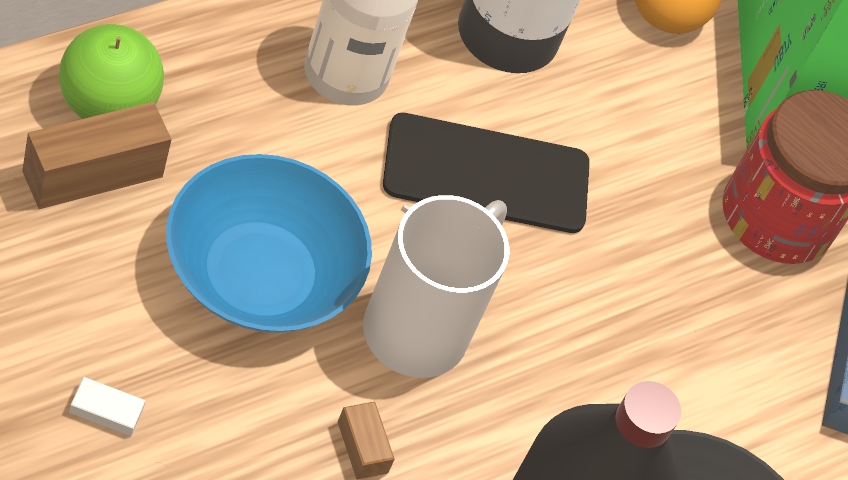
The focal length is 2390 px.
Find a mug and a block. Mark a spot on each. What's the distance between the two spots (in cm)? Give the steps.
Mug: pixel (426, 310), depth ≈ 148.7 cm
Block: pixel (365, 440), depth ≈ 149.6 cm
Gap in the image plane ≈ 9.0 cm
Depth gap = 149.6 - 148.7 = 0.9 cm
Distance = √(gap in the image plane² + depth gap²) = √(9.0² + 0.9²) = 9.0 cm
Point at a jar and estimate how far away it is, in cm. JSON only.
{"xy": [793, 180], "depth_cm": 159.9}
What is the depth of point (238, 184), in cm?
157.7
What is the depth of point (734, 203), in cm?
165.7
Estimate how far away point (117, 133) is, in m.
1.55
